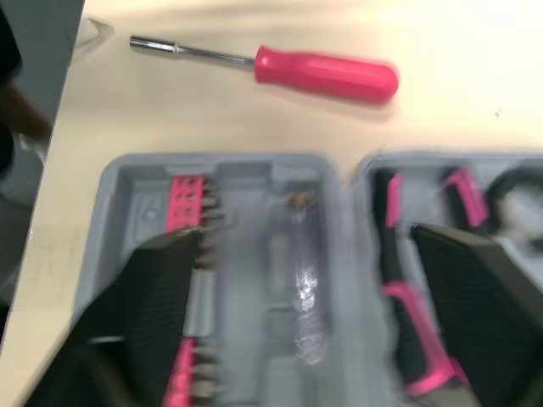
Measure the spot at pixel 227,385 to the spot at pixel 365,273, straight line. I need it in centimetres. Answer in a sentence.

The vector from the spot at pixel 227,385 to the spot at pixel 365,273 has a length of 8 cm.

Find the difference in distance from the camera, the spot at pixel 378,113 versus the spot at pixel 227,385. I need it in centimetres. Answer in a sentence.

From the camera, the spot at pixel 378,113 is more distant than the spot at pixel 227,385 by 6 cm.

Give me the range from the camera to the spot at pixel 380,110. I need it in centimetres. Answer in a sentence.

The z-distance from the camera to the spot at pixel 380,110 is 21 cm.

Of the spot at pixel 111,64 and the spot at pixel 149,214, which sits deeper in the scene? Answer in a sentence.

For the spot at pixel 111,64 versus the spot at pixel 149,214, the deeper object is the spot at pixel 111,64.

